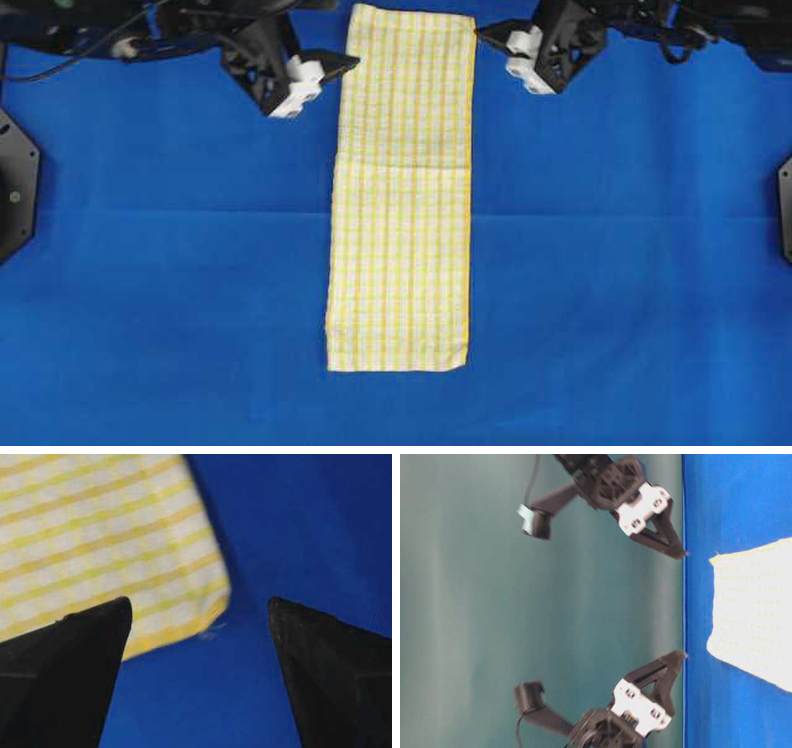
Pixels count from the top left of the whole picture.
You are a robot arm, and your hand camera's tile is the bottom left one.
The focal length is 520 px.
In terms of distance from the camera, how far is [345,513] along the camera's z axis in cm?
25.9

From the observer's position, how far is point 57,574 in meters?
0.253

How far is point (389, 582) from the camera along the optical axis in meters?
0.249

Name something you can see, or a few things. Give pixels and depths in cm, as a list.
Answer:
- towel [74,513]: 26.2 cm

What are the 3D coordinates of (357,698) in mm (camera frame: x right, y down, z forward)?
(29, 18, 94)

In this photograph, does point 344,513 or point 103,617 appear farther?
point 344,513

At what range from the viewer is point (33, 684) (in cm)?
8.6

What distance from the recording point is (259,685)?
0.237m

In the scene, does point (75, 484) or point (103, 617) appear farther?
point (75, 484)

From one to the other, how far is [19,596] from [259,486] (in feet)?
0.428

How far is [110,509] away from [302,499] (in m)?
0.097

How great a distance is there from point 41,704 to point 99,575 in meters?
0.167

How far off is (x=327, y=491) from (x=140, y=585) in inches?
4.18

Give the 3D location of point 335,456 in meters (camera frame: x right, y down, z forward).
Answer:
(0.073, -0.075, 0.269)

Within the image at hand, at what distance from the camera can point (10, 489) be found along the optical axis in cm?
26.6

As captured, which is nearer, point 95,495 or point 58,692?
point 58,692

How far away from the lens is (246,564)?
0.253m

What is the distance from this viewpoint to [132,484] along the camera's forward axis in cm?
26.5
